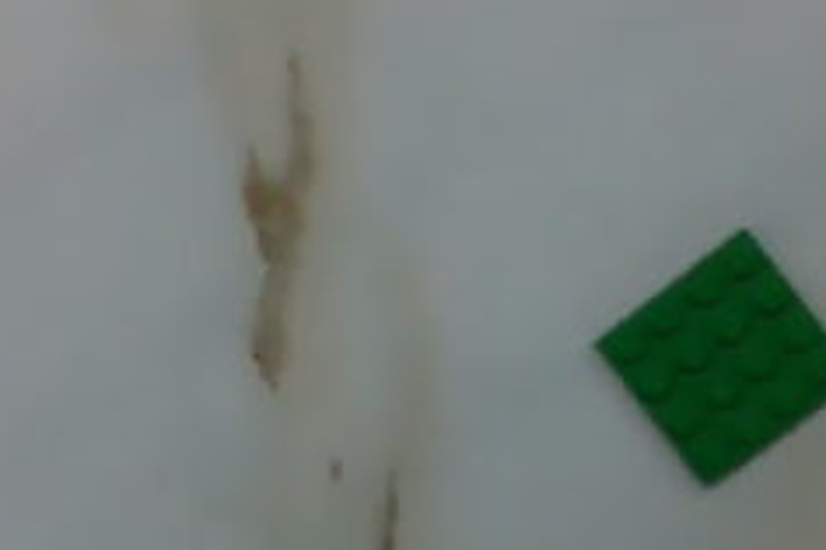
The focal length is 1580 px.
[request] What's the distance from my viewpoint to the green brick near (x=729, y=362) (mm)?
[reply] 266 millimetres
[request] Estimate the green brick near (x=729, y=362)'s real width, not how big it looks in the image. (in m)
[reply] 0.031 metres
